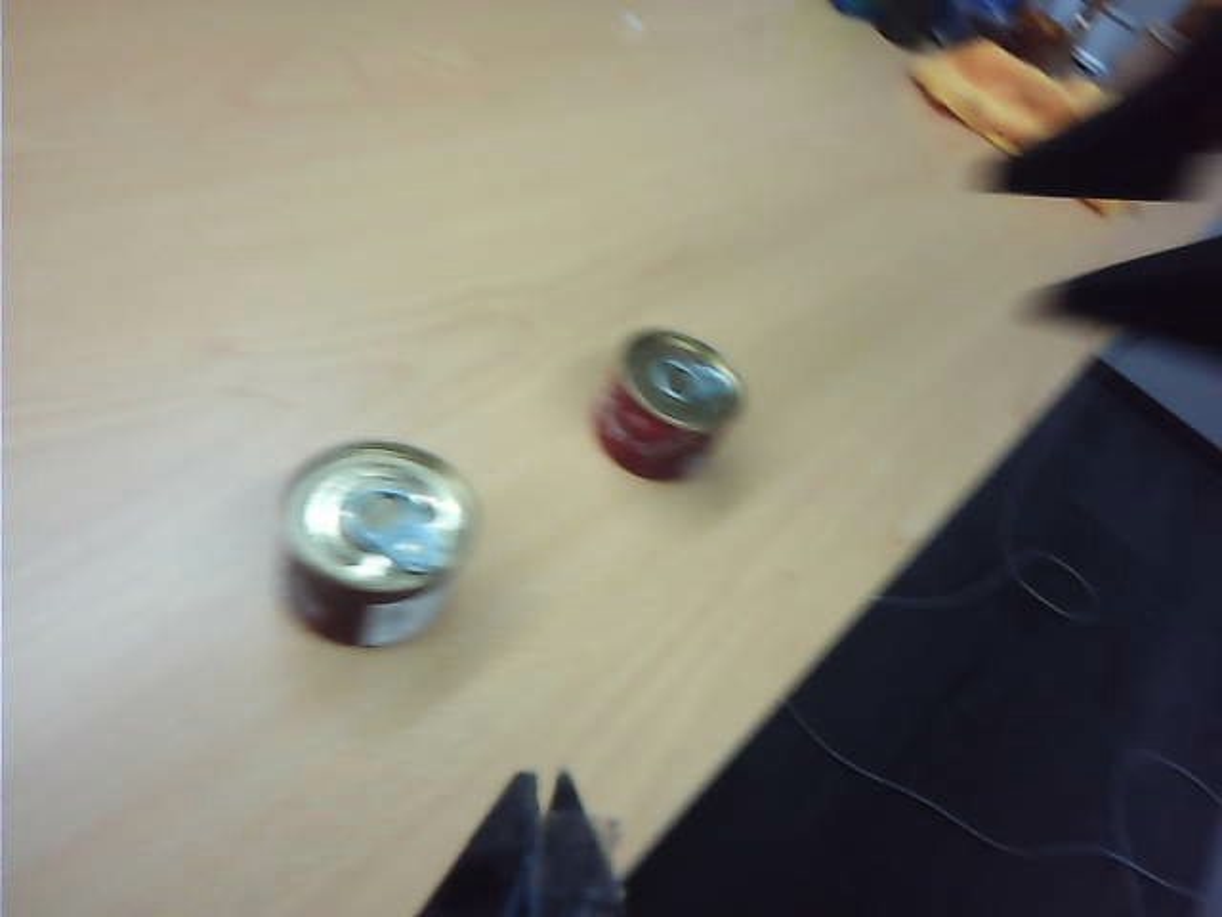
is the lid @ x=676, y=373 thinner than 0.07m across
yes
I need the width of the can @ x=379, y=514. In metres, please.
0.052
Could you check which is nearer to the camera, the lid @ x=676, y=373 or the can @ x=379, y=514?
can
